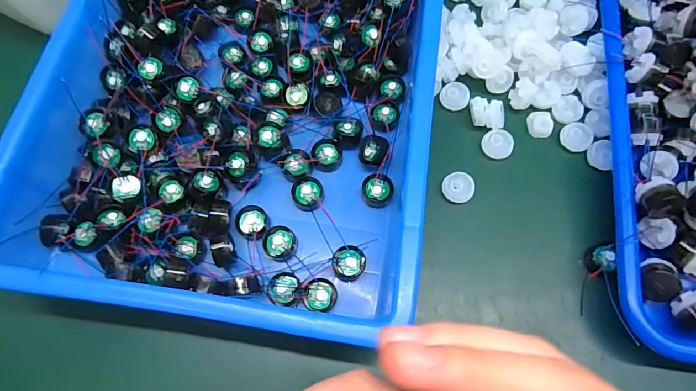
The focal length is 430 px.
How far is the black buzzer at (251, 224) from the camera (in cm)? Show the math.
Opposite edges: (251, 205), (251, 240)
Actual size ≈ 2.3 cm
Apparent size = 240 - 205 = 35 px
Depth = focal length · actual size / apparent size = 430 · 2.3 / 35 = 28.3 cm
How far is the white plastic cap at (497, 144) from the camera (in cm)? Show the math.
Opposite edges: (480, 144), (514, 144)
Actual size ≈ 2.4 cm
Apparent size = 514 - 480 = 34 px
Depth = focal length · actual size / apparent size = 430 · 2.4 / 34 = 30.4 cm
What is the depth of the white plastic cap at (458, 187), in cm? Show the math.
Opposite edges: (440, 187), (475, 187)
Actual size ≈ 2.4 cm
Apparent size = 475 - 440 = 35 px
Depth = focal length · actual size / apparent size = 430 · 2.4 / 35 = 29.5 cm
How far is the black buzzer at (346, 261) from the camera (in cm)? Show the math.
Opposite edges: (348, 244), (348, 281)
Actual size ≈ 2.3 cm
Apparent size = 281 - 244 = 37 px
Depth = focal length · actual size / apparent size = 430 · 2.3 / 37 = 26.7 cm
